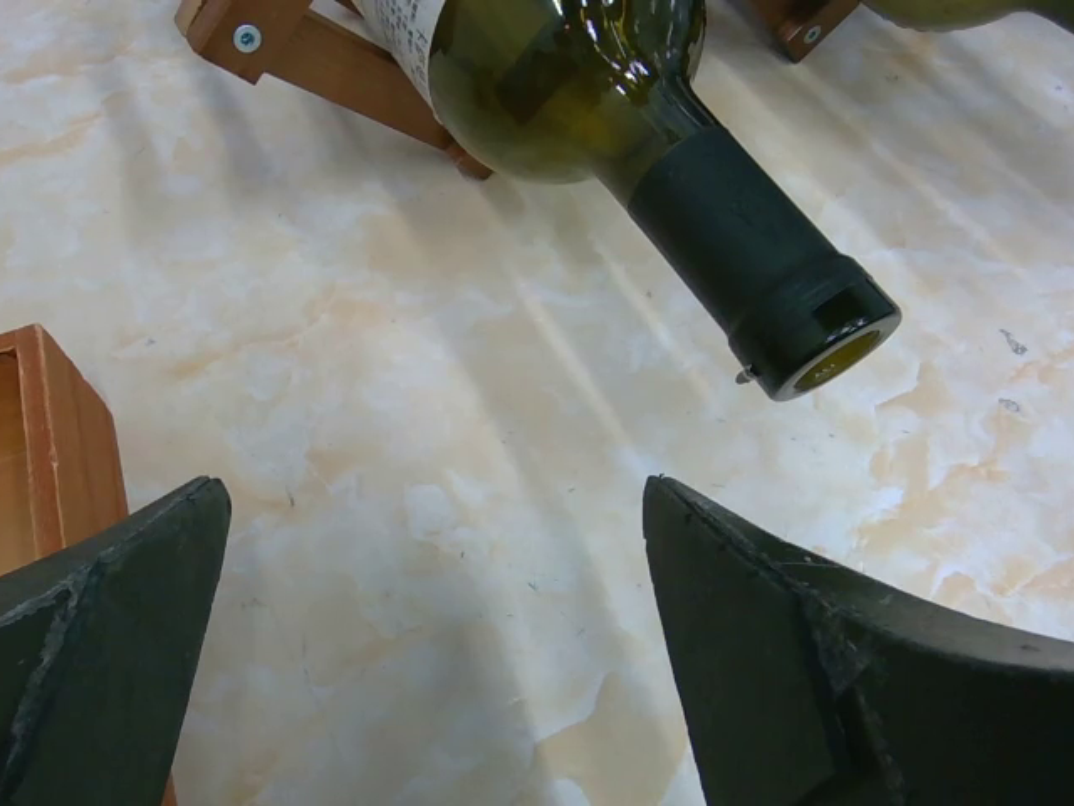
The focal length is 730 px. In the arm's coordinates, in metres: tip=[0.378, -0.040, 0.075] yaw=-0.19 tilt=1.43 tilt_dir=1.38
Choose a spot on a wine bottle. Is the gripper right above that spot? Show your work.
Wine bottle: pixel (551, 79)
Going straight down, the gripper lands at: (443, 589)
Offset right in the image: about 0.029 m
Offset up in the image: about 0.090 m
Image right, in the arm's axes = (cos(yaw), sin(yaw)) = (cos(-0.19), sin(-0.19)) = (0.982, -0.189)
Image up, in the arm's axes = (-sin(yaw), cos(yaw)) = (0.189, 0.982)
Move = offset right * image right + offset up * image up = 0.029 * (0.982, -0.189) + 0.090 * (0.189, 0.982) = (0.045, 0.083) m
New position = tip + move = (0.378, -0.040) + (0.045, 0.083) = (0.423, 0.043) m
Length of the move = sqrt(0.045^2 + 0.083^2) = 0.094 m
Lined up (within 0.02 m)? 0.094 >= 0.02, so no
